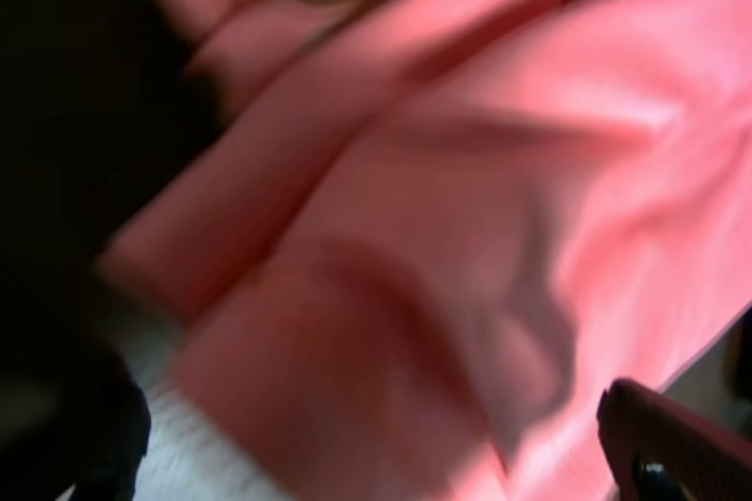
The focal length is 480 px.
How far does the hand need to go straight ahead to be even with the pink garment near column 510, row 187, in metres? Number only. 0.047
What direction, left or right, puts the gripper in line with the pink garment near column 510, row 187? right
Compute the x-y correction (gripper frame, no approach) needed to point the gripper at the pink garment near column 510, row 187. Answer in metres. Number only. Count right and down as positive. 0.036, -0.029
